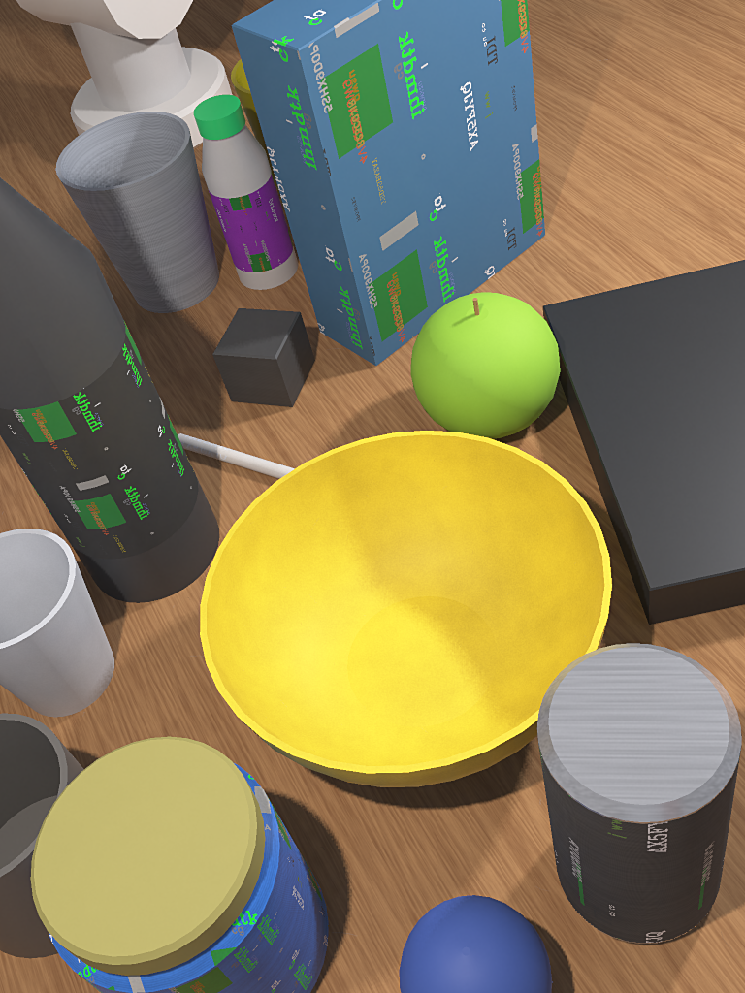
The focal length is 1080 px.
- What's the depth of the cube at (265, 357) in this frame? I need it in cm. Return JSON.
- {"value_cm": 63.5}
- What is the depth value of the bowl at (404, 606)? I need it in cm. Return JSON.
- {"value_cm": 54.7}
- Please report the distance between the lens and the cup at (60, 644). I need it in cm. Return JSON.
- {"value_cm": 50.2}
